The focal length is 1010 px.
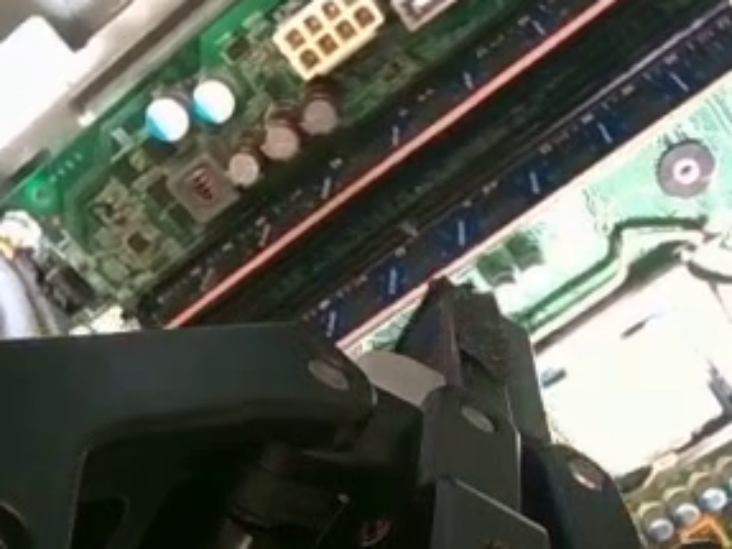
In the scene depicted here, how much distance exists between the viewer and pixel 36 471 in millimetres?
77

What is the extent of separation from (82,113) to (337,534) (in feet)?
0.45

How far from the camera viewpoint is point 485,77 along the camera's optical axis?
0.580 feet

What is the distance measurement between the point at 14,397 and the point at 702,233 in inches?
6.41

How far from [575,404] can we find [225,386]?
0.14m

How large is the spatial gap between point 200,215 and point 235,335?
0.10 metres

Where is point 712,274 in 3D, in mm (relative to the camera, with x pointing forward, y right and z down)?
(217, 76, 0)

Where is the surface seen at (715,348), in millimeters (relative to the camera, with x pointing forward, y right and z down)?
(220, 78, 16)

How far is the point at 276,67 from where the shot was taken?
202 millimetres

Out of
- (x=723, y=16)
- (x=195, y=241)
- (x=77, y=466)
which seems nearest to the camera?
(x=77, y=466)

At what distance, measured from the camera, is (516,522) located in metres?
0.10

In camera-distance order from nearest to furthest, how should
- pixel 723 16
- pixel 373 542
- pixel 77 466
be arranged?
pixel 77 466 < pixel 373 542 < pixel 723 16

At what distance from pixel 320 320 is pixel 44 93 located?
0.239ft

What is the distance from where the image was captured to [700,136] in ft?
0.68

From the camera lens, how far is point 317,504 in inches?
4.23

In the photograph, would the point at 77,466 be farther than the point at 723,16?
No

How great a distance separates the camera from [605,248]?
0.22 metres

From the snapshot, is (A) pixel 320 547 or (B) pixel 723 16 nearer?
(A) pixel 320 547

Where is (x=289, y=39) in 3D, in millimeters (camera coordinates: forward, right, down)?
(193, -14, -43)

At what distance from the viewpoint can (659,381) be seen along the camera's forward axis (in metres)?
0.22

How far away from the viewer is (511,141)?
20.5 cm

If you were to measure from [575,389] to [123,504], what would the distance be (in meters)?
0.15
